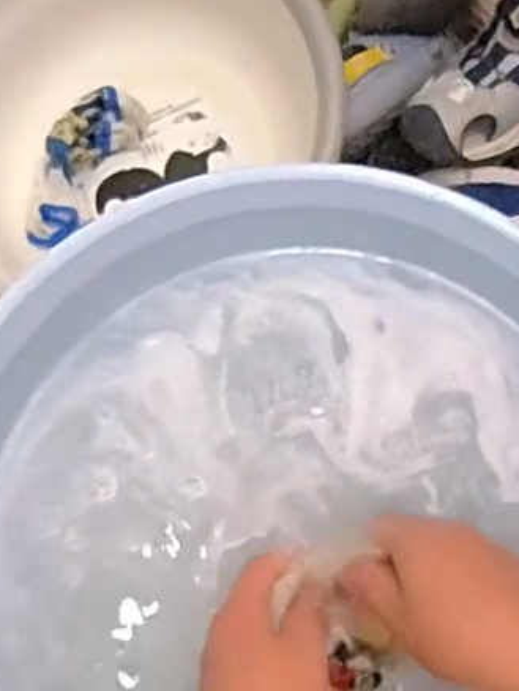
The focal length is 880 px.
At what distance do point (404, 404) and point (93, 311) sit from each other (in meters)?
0.187

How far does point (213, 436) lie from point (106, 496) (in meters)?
0.063

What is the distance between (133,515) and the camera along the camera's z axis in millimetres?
475

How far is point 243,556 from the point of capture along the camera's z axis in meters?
0.467

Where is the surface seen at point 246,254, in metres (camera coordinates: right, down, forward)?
(-0.007, -0.055, 0.532)

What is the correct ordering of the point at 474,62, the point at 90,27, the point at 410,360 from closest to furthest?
the point at 410,360
the point at 474,62
the point at 90,27

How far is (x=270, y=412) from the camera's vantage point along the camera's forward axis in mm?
496

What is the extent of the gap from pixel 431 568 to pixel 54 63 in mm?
545

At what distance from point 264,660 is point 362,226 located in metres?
0.247

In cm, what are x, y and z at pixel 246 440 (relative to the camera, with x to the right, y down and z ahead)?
(-0.6, 5.1, 48.8)

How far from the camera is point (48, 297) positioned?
0.473 m

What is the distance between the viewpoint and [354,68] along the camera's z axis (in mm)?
655

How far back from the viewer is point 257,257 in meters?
0.533

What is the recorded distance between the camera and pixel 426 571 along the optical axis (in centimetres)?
40.1

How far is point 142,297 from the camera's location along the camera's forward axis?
20.61 inches

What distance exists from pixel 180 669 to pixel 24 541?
0.331 feet

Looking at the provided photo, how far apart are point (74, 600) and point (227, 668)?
0.310ft

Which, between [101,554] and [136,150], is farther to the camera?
[136,150]

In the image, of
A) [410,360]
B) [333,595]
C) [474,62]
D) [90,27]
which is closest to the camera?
[333,595]

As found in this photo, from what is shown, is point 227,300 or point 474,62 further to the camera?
point 474,62

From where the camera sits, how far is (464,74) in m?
0.614

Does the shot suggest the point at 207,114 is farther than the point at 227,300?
Yes

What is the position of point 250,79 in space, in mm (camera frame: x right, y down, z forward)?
(-8, -235, 765)
